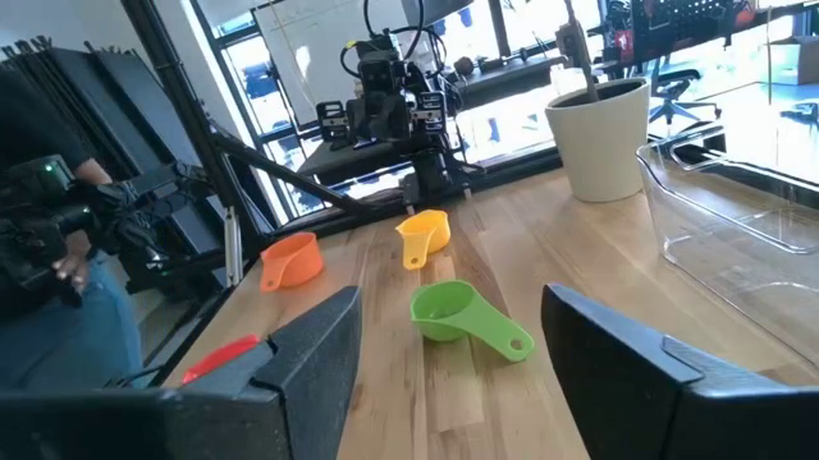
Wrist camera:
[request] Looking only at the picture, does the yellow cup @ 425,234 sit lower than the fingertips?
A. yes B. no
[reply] B.
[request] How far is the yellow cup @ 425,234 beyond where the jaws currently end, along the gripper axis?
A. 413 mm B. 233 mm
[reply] A.
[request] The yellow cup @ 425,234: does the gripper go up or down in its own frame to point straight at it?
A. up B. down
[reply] B.
